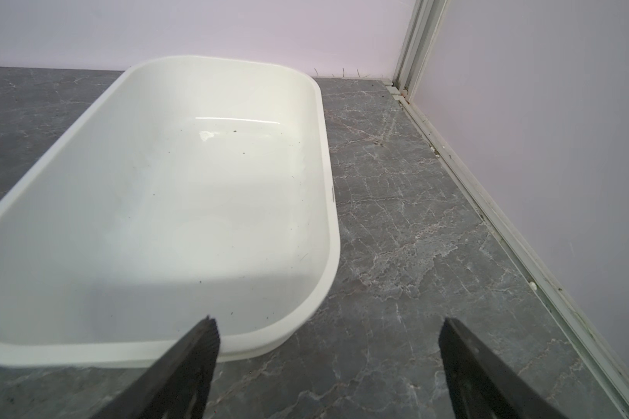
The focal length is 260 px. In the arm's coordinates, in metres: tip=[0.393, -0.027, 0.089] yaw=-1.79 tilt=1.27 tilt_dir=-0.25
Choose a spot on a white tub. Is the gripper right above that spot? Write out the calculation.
White tub: pixel (168, 219)
Spot straight below the gripper: (311, 383)
Offset right in the image ≈ -0.114 m
Offset up in the image ≈ 0.093 m
Image right, in the arm's axes = (cos(yaw), sin(yaw)) = (cos(-1.79), sin(-1.79)) = (-0.217, -0.976)
Image up, in the arm's axes = (-sin(yaw), cos(yaw)) = (0.976, -0.217)
Move = offset right · image right + offset up · image up = -0.114 · (-0.217, -0.976) + 0.093 · (0.976, -0.217) = (0.116, 0.091) m
New position = tip + move = (0.393, -0.027) + (0.116, 0.091) = (0.509, 0.064) m
Distance to move = √(0.116² + 0.091²) = 0.147 m
Lined up (within 0.02 m)? 0.147 ≥ 0.02, so no
